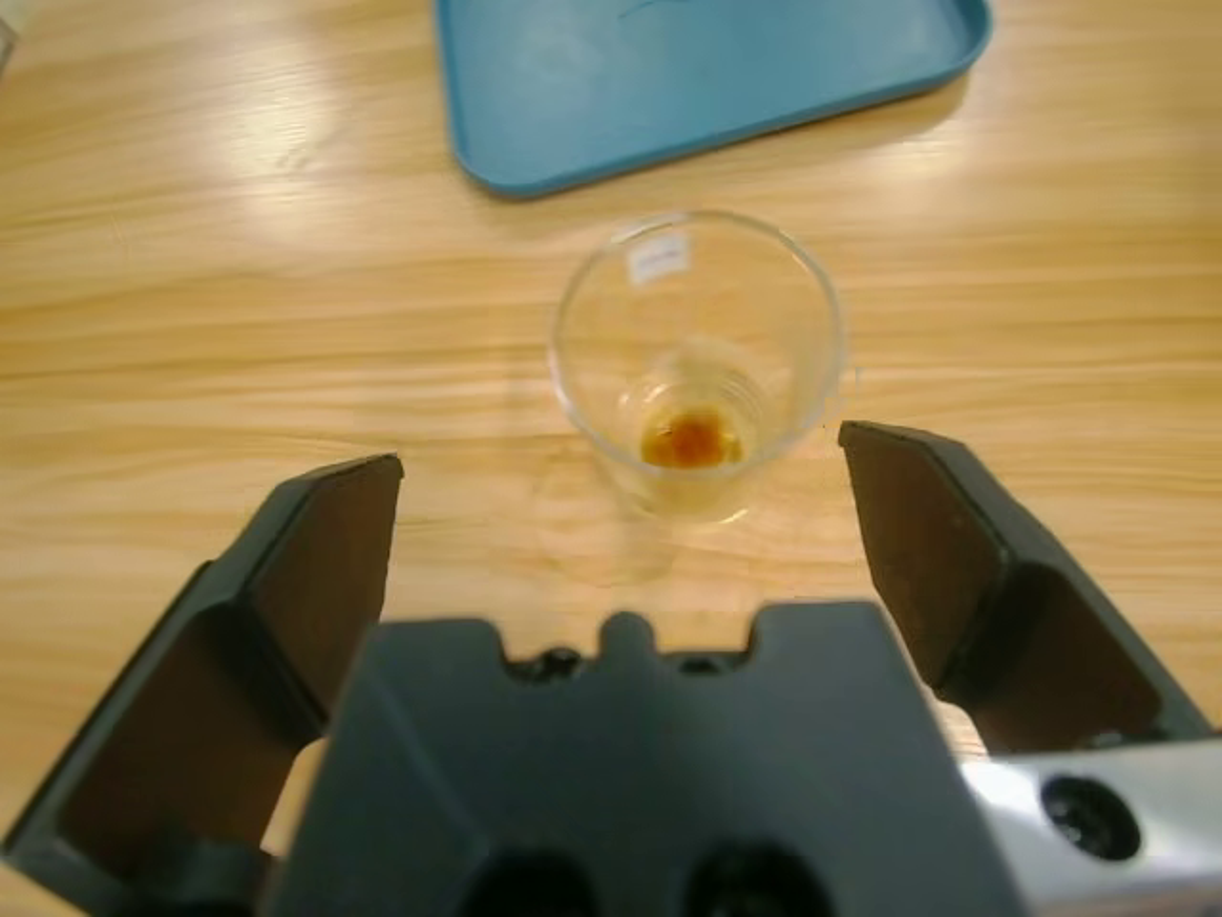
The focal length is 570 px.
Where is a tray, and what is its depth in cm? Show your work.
Position in the image: (566, 90)
Edge pixels: (447, 98), (894, 98)
Span in the image = 894 - 447 = 447 px
Physical span ≈ 20.2 cm
Distance from the camera = focal length × physical span / span in the image = 570 × 20.2 / 447 = 25.8 cm
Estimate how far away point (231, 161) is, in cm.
28.7
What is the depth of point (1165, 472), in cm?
19.3
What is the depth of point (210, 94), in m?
0.302
